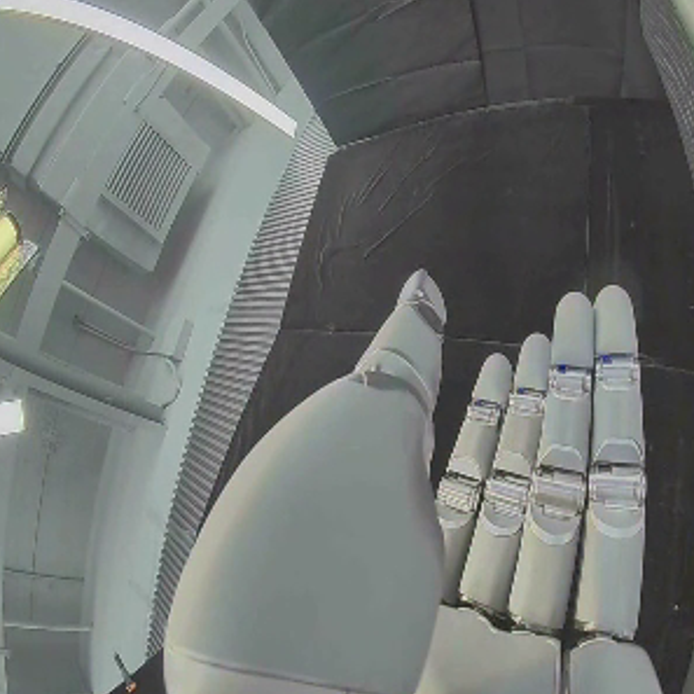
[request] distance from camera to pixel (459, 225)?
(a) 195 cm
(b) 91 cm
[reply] (b) 91 cm
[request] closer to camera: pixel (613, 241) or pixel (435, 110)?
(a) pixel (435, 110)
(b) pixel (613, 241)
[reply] (b) pixel (613, 241)
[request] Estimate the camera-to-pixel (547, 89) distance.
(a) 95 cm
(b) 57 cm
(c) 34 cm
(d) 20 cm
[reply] (a) 95 cm
